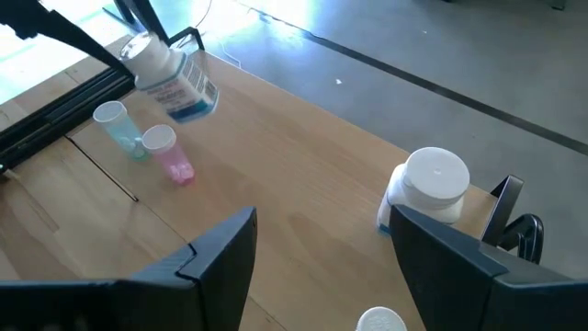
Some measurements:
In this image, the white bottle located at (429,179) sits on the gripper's right.
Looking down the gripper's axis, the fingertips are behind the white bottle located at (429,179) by 72 millimeters.
